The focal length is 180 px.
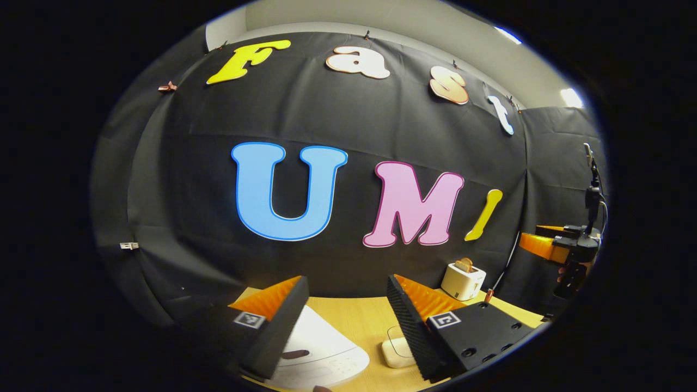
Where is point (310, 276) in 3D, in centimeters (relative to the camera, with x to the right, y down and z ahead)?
(-13.6, 31.3, 56.4)

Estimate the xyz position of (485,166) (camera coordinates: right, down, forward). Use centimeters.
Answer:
(60.6, -16.8, 57.6)

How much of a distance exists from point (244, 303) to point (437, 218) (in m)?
0.642

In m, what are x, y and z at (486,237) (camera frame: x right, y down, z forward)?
(0.695, 0.208, 0.653)

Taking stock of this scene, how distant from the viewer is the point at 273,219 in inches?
18.89

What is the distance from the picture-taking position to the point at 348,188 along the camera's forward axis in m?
0.509

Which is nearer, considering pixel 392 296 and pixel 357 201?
pixel 392 296

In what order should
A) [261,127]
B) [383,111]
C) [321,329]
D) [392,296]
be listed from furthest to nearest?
[383,111]
[261,127]
[321,329]
[392,296]

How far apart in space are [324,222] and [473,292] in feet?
2.533

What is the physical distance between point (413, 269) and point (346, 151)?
22.69 inches

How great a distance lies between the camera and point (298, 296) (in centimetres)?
10.4

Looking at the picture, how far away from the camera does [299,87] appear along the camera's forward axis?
0.428 meters

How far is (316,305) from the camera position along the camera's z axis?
58.5cm

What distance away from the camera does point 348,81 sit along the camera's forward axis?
452mm

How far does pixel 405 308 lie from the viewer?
0.256ft

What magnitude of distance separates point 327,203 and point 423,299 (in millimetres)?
438

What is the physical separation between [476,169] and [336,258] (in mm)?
680

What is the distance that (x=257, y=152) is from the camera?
1.426ft

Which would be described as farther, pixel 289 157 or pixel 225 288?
pixel 225 288

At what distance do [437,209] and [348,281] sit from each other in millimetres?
449

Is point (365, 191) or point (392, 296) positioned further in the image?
point (365, 191)

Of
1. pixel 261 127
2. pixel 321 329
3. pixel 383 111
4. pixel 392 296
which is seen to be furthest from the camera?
pixel 383 111

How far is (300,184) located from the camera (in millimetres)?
481
